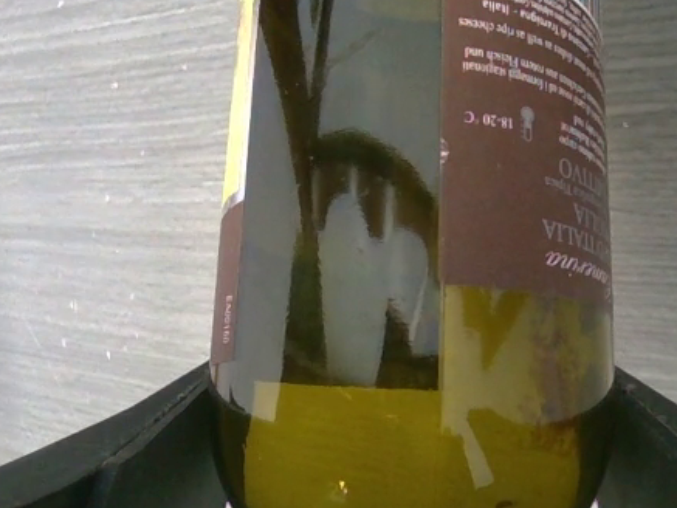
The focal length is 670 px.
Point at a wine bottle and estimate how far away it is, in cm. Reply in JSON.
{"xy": [411, 363], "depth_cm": 9.6}
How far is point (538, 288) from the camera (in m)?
0.10
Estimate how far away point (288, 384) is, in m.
0.10
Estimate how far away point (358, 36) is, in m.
0.10
